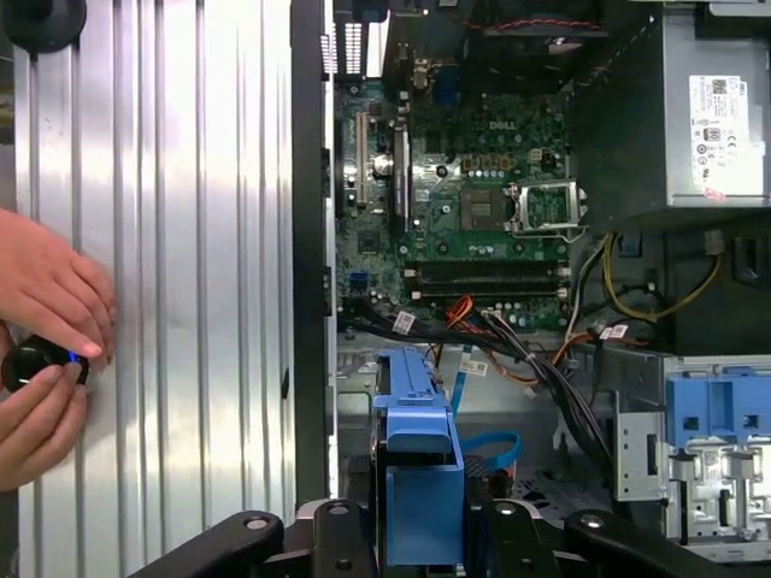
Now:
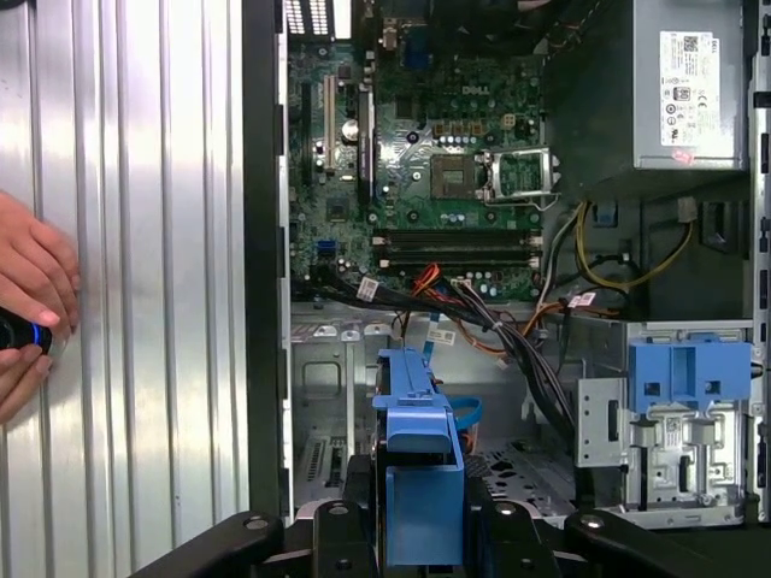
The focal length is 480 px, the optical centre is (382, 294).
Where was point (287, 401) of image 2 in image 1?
[333, 436]
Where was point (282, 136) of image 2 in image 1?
[329, 179]
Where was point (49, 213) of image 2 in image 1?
[88, 246]
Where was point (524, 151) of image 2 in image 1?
[551, 184]
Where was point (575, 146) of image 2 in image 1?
[602, 180]
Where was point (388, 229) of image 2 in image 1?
[419, 261]
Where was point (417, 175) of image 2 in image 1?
[446, 208]
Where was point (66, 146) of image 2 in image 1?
[105, 180]
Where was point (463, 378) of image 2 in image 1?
[494, 408]
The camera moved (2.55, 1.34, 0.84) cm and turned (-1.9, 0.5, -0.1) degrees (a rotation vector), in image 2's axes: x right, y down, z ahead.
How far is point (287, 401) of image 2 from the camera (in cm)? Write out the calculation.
Same point in image 1: (333, 436)
Lens distortion: small
Without the rotation = (333, 436) rotated by (1.9, -0.5, 0.1) degrees = (329, 419)
Shift in x = 329 − 287 = 42 px
Pixels from centre = 329 − 382 = -53 px
Depth = (focal length × move right − pixels from centre × move ahead) ÷ shift = (480 × 2.55 − (-53) × 0.84) ÷ 42 = (1224 − (-44.52)) ÷ 42 = 1268.52 ÷ 42 = 30.2 cm
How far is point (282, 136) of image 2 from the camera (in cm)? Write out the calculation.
Same point in image 1: (329, 179)
Lens distortion: small
Without the rotation = (329, 179) rotated by (1.9, -0.5, 0.1) degrees = (324, 162)
Shift in x = 324 − 282 = 42 px
Pixels from centre = 324 − 382 = -58 px
Depth = (focal length × move right − pixels from centre × move ahead) ÷ shift = (480 × 2.55 − (-58) × 0.84) ÷ 42 = (1224 − (-48.72)) ÷ 42 = 1272.72 ÷ 42 = 30.3 cm
